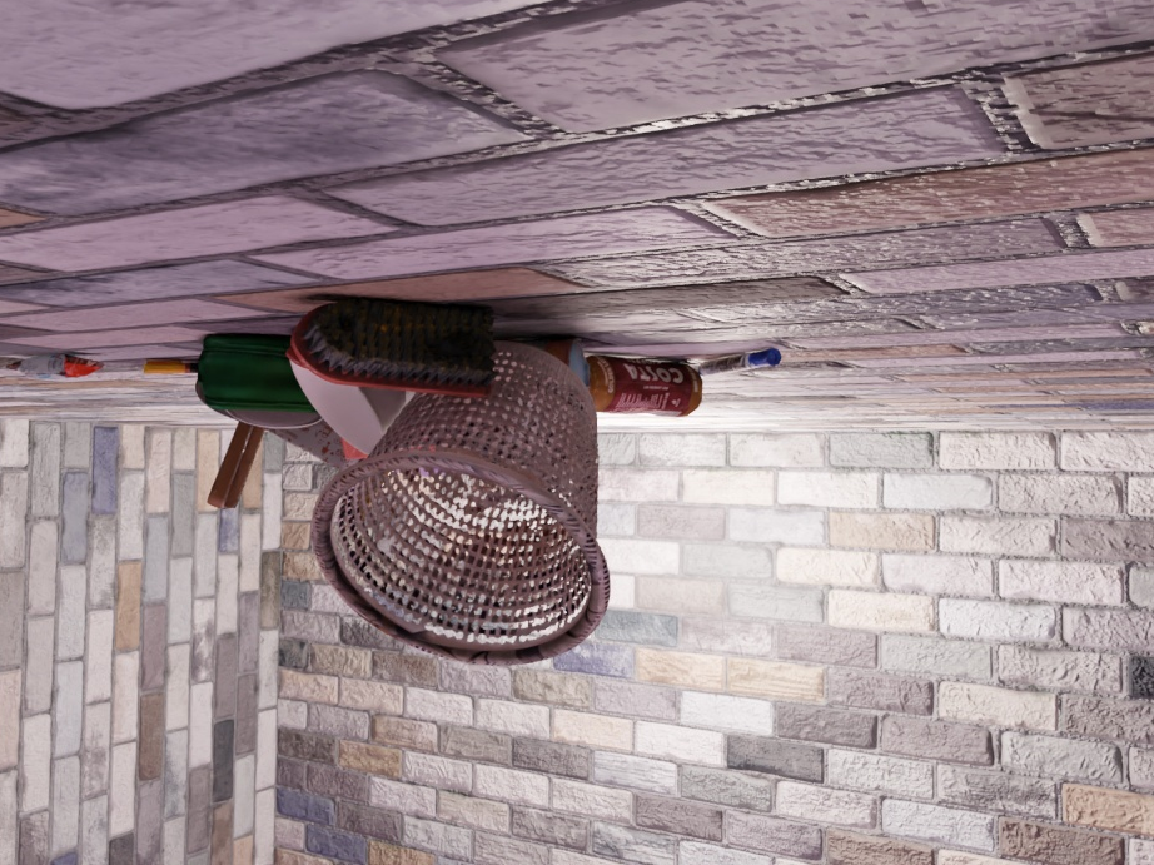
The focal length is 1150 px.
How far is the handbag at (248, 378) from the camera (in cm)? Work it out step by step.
Edges: (197, 391), (302, 392)
Physical size ~ 9.7 cm
Size in pixels = sqrt((302 - 197)**2 + (392 - 391)**2) = 105 px
Distance = focal length * physical size / size in pixels = 1150 * 9.7 / 105 = 106.2 cm
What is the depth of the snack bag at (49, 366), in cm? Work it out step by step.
Edges: (6, 366), (103, 366)
Physical size ~ 10.3 cm
Size in pixels = 103 - 6 = 97 px
Distance = focal length * physical size / size in pixels = 1150 * 10.3 / 97 = 122.1 cm
